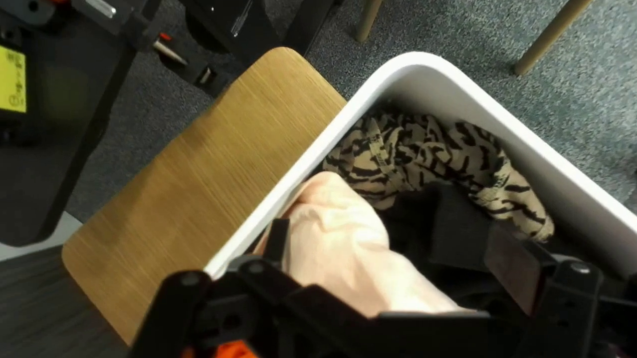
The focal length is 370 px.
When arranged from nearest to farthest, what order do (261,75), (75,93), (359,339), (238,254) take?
(359,339)
(238,254)
(75,93)
(261,75)

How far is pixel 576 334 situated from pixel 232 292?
0.088 m

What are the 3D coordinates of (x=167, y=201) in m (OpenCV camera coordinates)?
(-0.144, 0.021, 0.351)

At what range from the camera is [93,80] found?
24.8 cm

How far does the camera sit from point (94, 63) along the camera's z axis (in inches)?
9.71

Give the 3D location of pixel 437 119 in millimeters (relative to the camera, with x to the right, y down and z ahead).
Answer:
(75, -37, 230)

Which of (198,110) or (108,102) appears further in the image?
(198,110)

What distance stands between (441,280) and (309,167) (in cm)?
13.1

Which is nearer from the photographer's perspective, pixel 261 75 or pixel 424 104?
pixel 424 104

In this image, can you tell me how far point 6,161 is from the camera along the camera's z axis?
256 millimetres

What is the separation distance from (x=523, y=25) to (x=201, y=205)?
3.323 ft

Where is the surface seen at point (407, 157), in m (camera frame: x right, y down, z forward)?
(0.056, -0.013, 0.232)

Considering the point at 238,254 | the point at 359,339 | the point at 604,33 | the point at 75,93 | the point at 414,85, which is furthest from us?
the point at 604,33

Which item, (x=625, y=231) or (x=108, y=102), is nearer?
(x=625, y=231)

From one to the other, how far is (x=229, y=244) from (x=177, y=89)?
100.8 centimetres

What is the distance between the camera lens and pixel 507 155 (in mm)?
209

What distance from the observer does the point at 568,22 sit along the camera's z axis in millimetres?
756

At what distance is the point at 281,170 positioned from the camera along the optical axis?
0.342 metres

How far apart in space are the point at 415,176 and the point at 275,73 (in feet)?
0.566

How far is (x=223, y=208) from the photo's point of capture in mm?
348

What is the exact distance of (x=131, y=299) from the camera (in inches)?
14.11

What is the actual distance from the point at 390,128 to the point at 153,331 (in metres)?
0.186

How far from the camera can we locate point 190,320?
91 millimetres
